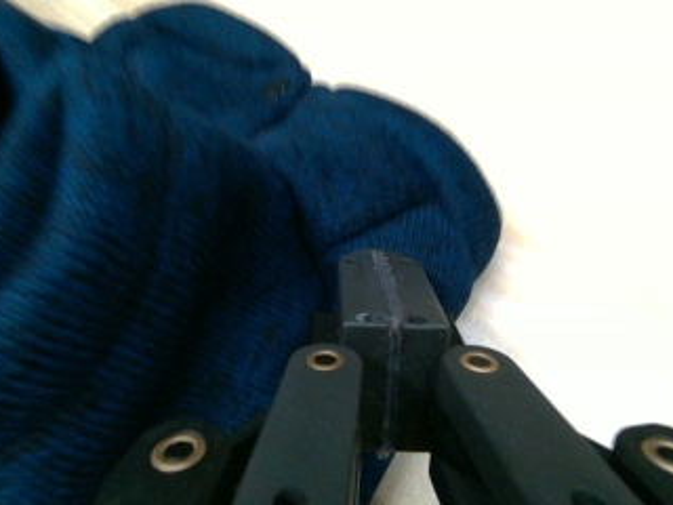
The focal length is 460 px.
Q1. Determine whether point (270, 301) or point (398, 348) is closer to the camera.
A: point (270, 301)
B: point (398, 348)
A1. B

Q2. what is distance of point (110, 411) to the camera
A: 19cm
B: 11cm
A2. B

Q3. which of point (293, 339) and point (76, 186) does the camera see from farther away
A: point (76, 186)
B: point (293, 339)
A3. B

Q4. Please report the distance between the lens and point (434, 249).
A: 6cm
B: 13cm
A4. B

